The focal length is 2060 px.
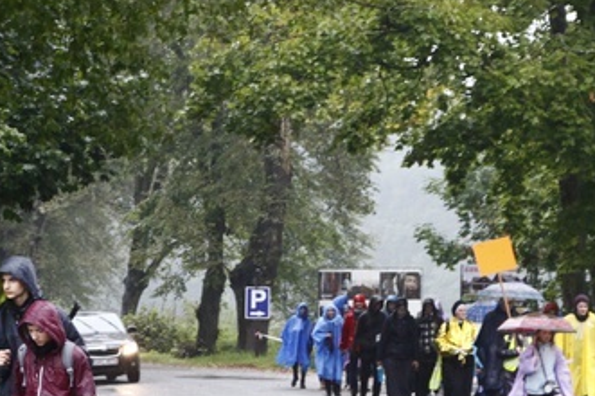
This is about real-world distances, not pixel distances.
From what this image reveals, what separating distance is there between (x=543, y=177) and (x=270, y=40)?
21.5ft

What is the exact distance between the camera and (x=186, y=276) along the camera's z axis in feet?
228

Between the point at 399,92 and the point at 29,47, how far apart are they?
35.7 feet

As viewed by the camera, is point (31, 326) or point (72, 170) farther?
point (72, 170)

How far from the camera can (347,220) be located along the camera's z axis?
231 feet

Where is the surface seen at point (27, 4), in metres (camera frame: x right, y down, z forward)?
(-2.36, -1.69, 18.24)

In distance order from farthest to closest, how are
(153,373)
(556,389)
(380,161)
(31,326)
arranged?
(380,161), (153,373), (556,389), (31,326)

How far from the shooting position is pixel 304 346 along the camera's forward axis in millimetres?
45660

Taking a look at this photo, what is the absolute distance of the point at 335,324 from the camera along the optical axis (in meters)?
40.5

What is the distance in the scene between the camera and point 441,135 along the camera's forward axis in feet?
105

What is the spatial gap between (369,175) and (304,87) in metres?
39.5

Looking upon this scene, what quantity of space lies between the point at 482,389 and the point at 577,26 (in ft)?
19.7

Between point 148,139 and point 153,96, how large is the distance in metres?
0.46

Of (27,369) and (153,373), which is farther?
(153,373)

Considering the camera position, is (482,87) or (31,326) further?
(482,87)

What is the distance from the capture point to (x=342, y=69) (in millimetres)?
30703

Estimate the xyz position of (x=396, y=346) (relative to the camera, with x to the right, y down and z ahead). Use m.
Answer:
(1.59, 2.39, 33.08)

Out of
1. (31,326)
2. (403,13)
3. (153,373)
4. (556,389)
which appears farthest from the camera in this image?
(153,373)

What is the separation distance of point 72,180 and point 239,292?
33.1m

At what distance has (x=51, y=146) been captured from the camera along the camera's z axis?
28489 mm

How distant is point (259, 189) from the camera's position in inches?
2577

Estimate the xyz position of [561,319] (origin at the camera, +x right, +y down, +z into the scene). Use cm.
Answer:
(343, 157, 2664)

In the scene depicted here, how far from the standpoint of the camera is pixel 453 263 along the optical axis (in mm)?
57037
